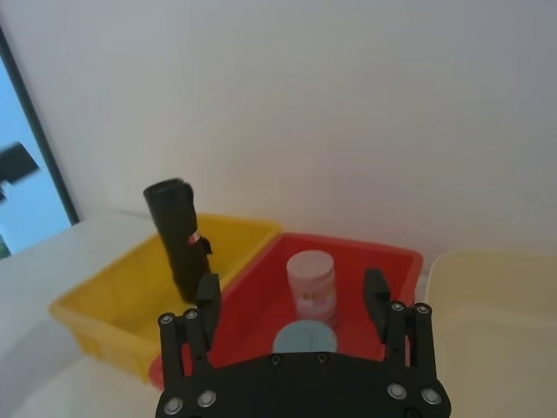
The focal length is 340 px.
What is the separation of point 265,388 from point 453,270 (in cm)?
31.6

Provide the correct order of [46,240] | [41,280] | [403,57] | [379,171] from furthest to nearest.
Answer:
[46,240] > [41,280] > [379,171] > [403,57]

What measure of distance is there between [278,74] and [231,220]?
210 millimetres

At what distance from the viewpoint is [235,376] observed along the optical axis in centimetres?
10.8

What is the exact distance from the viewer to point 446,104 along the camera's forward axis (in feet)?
1.144

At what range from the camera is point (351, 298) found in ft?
1.350

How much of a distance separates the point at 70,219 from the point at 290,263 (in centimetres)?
72.6

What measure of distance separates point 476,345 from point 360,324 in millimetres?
114

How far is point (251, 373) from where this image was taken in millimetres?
109

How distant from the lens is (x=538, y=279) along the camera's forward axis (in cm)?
33.5

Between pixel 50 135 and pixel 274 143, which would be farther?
pixel 50 135

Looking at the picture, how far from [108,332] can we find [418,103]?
388 millimetres

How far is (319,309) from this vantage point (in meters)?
0.352

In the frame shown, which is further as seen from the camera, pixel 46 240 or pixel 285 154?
pixel 46 240

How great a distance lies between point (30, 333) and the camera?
42.5 centimetres

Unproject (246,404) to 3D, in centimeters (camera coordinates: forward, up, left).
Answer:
(9.9, -5.7, 1.0)

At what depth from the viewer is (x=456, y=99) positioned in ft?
1.124

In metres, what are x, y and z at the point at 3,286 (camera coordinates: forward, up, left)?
(0.524, -0.119, 0.427)

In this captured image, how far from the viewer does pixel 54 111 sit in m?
0.694

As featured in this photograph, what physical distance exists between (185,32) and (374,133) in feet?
0.945

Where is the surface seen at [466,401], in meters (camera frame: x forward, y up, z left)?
(0.291, -0.165, -0.160)

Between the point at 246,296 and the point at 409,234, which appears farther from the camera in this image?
the point at 409,234

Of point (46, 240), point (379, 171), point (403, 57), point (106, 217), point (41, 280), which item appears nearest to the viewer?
point (403, 57)
